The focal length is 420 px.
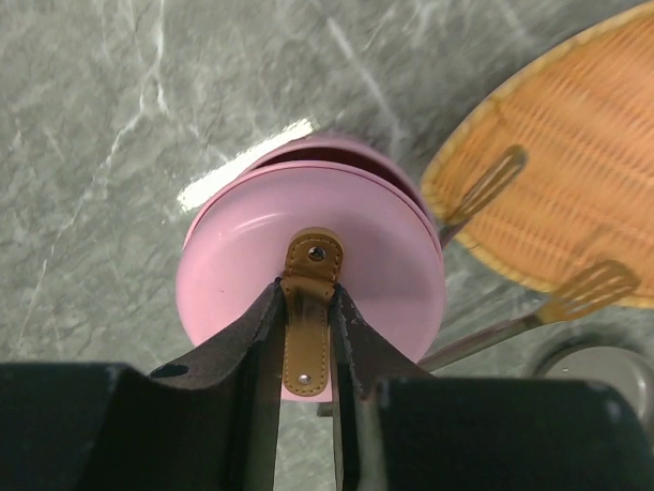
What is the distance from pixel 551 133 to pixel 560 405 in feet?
1.098

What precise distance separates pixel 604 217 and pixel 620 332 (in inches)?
4.49

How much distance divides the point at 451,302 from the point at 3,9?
41.3cm

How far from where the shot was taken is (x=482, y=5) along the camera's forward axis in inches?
11.78

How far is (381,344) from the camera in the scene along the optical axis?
0.091 m

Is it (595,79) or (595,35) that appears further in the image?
(595,79)

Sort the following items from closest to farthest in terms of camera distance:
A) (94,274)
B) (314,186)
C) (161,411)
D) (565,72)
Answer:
1. (161,411)
2. (314,186)
3. (565,72)
4. (94,274)

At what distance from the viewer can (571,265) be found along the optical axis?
0.336 meters

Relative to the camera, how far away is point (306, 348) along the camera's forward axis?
0.147 meters

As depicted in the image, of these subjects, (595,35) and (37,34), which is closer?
(595,35)

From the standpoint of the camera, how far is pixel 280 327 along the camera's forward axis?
11.8 cm

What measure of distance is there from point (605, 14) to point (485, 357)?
0.941 ft

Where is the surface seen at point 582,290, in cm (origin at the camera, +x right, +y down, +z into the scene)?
(20.1, 3.5, 32.7)

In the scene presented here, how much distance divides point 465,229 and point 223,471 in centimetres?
28.1

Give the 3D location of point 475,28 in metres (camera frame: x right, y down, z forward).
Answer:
(0.109, -0.159, 0.304)

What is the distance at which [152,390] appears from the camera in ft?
0.133

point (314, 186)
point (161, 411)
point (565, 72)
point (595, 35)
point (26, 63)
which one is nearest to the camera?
point (161, 411)

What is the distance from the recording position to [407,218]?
0.148 metres

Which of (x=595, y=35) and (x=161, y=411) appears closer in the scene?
(x=161, y=411)

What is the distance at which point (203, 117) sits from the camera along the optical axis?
0.323 m

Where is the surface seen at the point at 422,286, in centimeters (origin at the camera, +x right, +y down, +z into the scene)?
(3.4, 1.4, 15.0)

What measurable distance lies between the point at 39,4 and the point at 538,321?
1.440ft

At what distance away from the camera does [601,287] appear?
33.0 centimetres
